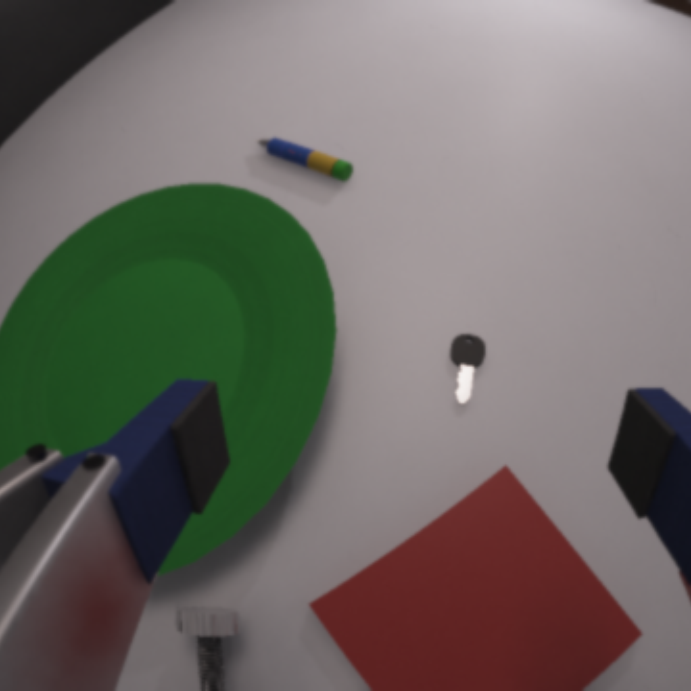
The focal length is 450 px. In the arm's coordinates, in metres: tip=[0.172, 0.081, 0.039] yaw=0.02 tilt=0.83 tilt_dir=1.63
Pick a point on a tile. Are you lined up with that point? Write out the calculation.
Tile: at (478, 603)
Spot straight below the gripper: (420, 493)
Error right in the image: about 0.026 m
Error up in the image: about -0.051 m
Image right, in the arm's axes = (cos(yaw), sin(yaw)) = (cos(0.02), sin(0.02)) = (1.000, 0.020)
Image up, in the arm's axes = (-sin(yaw), cos(yaw)) = (-0.020, 1.000)
Move = error right * image right + error up * image up = 0.026 * (1.000, 0.020) + (-0.051) * (-0.020, 1.000) = (0.027, -0.050) m
Target = tip + move = (0.172, 0.081) + (0.027, -0.050) = (0.199, 0.031) m
Length of the move = sqrt(0.027^2 + (-0.050)^2) = 0.057 m
Lined up (within 0.02 m)? 0.057 >= 0.02, so no
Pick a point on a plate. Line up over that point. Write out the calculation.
Plate: at (160, 325)
Spot straight below the gripper: (420, 493)
Error right in the image: about -0.152 m
Error up in the image: about 0.087 m
Image right, in the arm's axes = (cos(yaw), sin(yaw)) = (cos(0.02), sin(0.02)) = (1.000, 0.020)
Image up, in the arm's axes = (-sin(yaw), cos(yaw)) = (-0.020, 1.000)
Move = error right * image right + error up * image up = -0.152 * (1.000, 0.020) + 0.087 * (-0.020, 1.000) = (-0.154, 0.084) m
Target = tip + move = (0.172, 0.081) + (-0.154, 0.084) = (0.018, 0.165) m
Length of the move = sqrt((-0.154)^2 + 0.084^2) = 0.175 m
Lined up to begin with (within 0.02 m)? 0.175 >= 0.02, so no
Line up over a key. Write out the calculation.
Key: at (467, 361)
Spot straight below the gripper: (420, 493)
Error right in the image: about 0.024 m
Error up in the image: about 0.065 m
Image right, in the arm's axes = (cos(yaw), sin(yaw)) = (cos(0.02), sin(0.02)) = (1.000, 0.020)
Image up, in the arm's axes = (-sin(yaw), cos(yaw)) = (-0.020, 1.000)
Move = error right * image right + error up * image up = 0.024 * (1.000, 0.020) + 0.065 * (-0.020, 1.000) = (0.023, 0.065) m
Target = tip + move = (0.172, 0.081) + (0.023, 0.065) = (0.195, 0.146) m
Length of the move = sqrt(0.023^2 + 0.065^2) = 0.069 m
Lined up to begin with (within 0.02 m)? 0.069 >= 0.02, so no
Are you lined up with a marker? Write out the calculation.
Marker: at (308, 158)
Spot straight below the gripper: (420, 493)
Error right in the image: about -0.075 m
Error up in the image: about 0.216 m
Image right, in the arm's axes = (cos(yaw), sin(yaw)) = (cos(0.02), sin(0.02)) = (1.000, 0.020)
Image up, in the arm's axes = (-sin(yaw), cos(yaw)) = (-0.020, 1.000)
Move = error right * image right + error up * image up = -0.075 * (1.000, 0.020) + 0.216 * (-0.020, 1.000) = (-0.079, 0.214) m
Target = tip + move = (0.172, 0.081) + (-0.079, 0.214) = (0.093, 0.295) m
Length of the move = sqrt((-0.079)^2 + 0.214^2) = 0.228 m
Lined up (within 0.02 m)? 0.228 >= 0.02, so no
